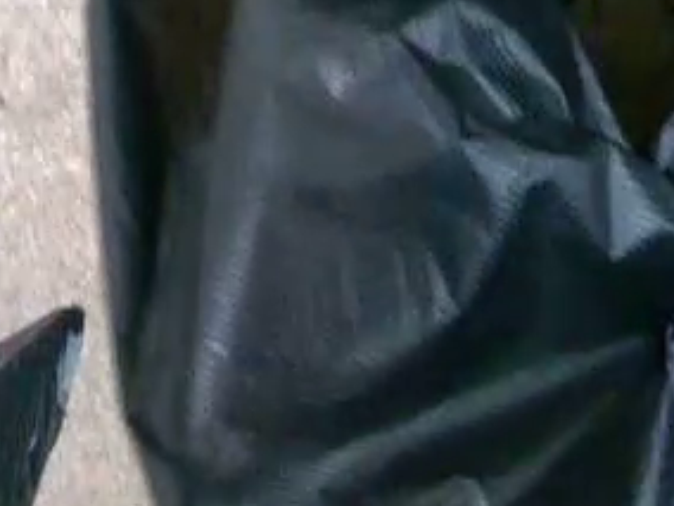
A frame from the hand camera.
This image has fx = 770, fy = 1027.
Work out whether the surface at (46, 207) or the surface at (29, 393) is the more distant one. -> The surface at (46, 207) is further.
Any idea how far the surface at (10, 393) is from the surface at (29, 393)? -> About 0.006 metres apart.
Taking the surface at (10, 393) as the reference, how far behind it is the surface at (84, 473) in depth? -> 0.257 metres behind.
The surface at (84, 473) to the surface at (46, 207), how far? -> approx 0.102 metres
